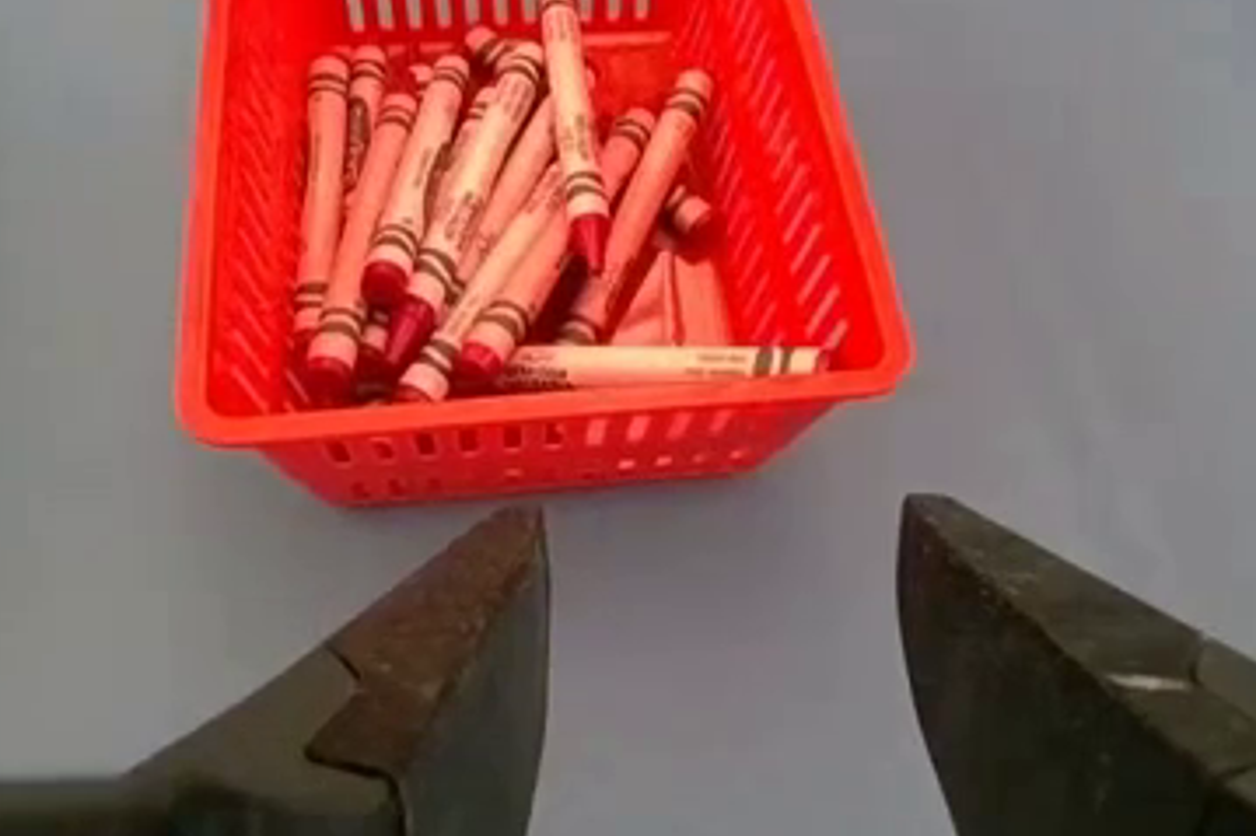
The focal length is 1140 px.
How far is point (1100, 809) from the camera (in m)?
0.068
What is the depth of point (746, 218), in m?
0.236
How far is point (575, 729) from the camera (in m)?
0.203
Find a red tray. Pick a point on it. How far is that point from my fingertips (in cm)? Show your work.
Where the fingertips would meet: pixel (724, 575), depth ≈ 10.9 cm
Red tray: pixel (544, 400), depth ≈ 17.5 cm
Ahead = object depth − fingertip depth = 17.5 − 10.9 = 6.6 cm
Right of the fingertips ≈ -2.1 cm
Down from the fingertips ≈ -1.6 cm
Straight-line distance = √(ahead² + right² + down²) = √(6.6² + (-2.1)² + (-1.6)²) = 7.1 cm
